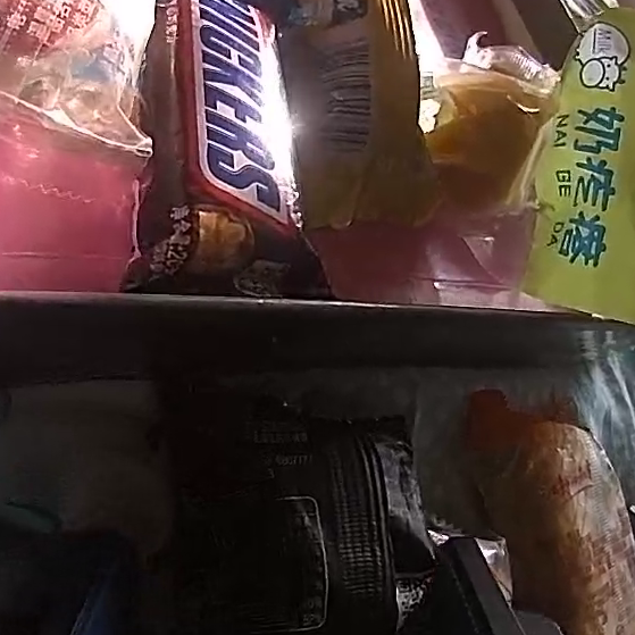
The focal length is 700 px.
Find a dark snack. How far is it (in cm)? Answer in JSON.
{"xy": [302, 548], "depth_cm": 10.2}
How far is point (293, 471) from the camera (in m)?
0.108
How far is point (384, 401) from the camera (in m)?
0.142
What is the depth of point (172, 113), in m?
0.110
